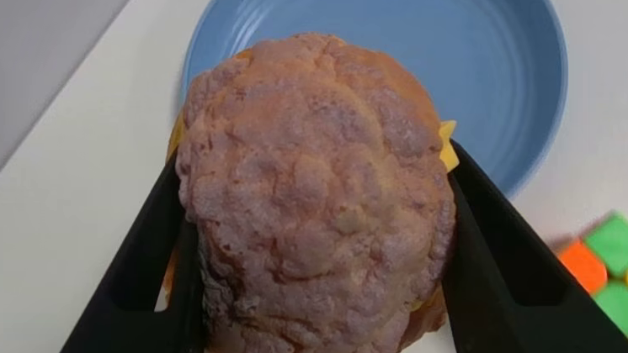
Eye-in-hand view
distance camera the point at (570, 124)
(Unit: centimetres) Answer in JSON.

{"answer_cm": 28.7}

distance camera the point at (105, 244)
(Unit: centimetres) Answer in JSON.

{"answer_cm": 31.5}

distance camera the point at (336, 256)
(Unit: centimetres) Answer in JSON.

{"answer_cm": 9.3}

distance camera the point at (137, 329)
(Unit: centimetres) Answer in JSON.

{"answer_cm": 8.2}

distance camera the point at (82, 89)
(Unit: centimetres) Answer in JSON.

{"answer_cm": 35.1}

distance camera the point at (425, 130)
(Unit: centimetres) Answer in JSON.

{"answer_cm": 10.3}

Range to the point at (428, 220)? (Unit: centimetres) Answer in JSON.

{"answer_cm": 10.1}

